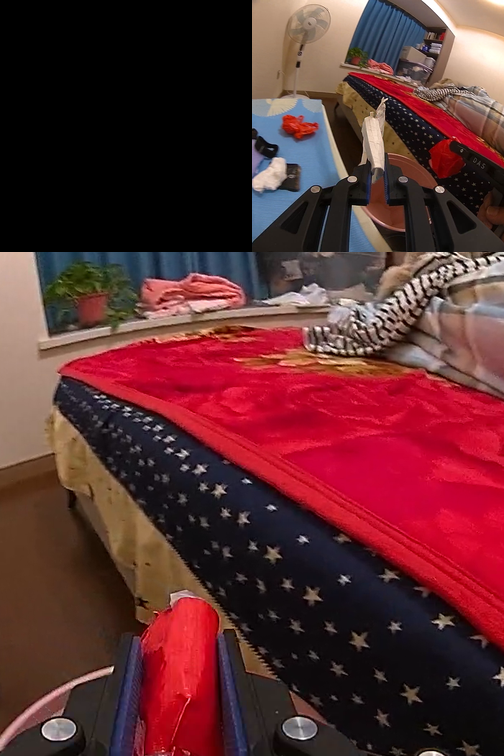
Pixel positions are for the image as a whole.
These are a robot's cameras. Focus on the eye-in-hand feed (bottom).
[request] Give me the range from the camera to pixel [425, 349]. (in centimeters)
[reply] 63.3
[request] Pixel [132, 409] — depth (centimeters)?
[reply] 53.8
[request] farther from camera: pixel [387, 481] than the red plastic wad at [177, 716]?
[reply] Yes
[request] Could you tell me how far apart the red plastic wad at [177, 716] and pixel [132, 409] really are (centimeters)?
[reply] 49.6
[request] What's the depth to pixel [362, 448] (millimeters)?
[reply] 314
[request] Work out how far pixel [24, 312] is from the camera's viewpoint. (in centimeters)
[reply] 130.1
